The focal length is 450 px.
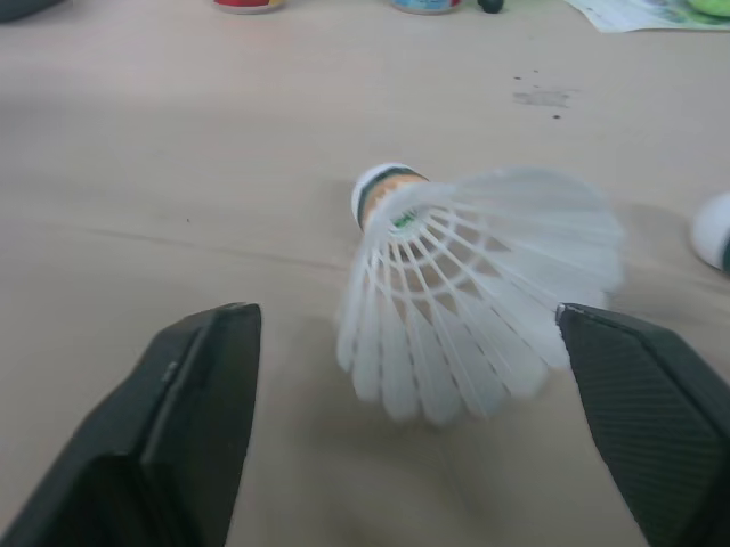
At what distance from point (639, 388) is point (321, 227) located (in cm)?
10.7

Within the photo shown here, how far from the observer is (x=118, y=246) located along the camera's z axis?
14.4cm

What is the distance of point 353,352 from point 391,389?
15 mm

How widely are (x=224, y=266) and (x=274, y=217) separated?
0.090 feet

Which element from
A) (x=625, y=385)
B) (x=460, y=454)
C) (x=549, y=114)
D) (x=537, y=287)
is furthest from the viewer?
(x=549, y=114)

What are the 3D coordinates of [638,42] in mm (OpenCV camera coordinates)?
(174, -151, 282)

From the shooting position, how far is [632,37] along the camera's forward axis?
0.29 metres

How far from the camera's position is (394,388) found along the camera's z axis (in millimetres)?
109

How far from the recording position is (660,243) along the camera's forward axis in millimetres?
147

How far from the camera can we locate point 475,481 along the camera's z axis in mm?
91

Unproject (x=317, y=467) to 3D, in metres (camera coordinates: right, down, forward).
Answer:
(-0.010, 0.039, 0.092)

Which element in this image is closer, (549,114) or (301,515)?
(301,515)

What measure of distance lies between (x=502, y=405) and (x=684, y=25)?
34.0 centimetres

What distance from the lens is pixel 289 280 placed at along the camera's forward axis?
0.14 metres

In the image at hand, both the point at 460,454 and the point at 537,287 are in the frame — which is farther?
the point at 537,287

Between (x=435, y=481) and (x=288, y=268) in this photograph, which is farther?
(x=288, y=268)

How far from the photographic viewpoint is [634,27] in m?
0.30

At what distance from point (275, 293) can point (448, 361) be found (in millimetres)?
54

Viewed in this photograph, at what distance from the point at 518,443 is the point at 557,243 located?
0.07m

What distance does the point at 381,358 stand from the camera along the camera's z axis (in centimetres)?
11.5

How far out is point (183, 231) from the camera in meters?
0.15

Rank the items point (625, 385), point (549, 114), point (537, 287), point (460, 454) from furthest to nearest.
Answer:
point (549, 114)
point (537, 287)
point (460, 454)
point (625, 385)

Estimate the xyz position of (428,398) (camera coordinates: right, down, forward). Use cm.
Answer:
(1.5, 2.9, 10.7)
